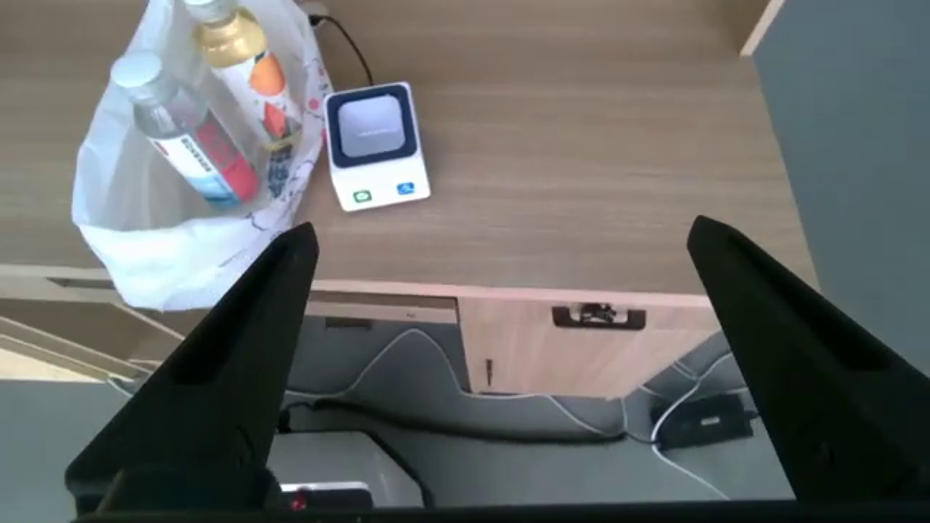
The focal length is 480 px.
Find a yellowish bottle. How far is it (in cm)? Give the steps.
Location: (230, 38)
Opposite edges: (222, 81), (271, 52)
Apparent span = √((271 − 222)² + (81 − 52)²) = 57 px
Real span ≈ 5.4 cm
Depth = focal length × real span ÷ apparent span = 480 × 5.4 ÷ 57 = 45.5 cm
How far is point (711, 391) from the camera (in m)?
1.070
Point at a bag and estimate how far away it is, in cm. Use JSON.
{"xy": [176, 247], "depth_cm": 38.6}
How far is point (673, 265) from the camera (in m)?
0.468
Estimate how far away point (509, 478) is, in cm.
101.2
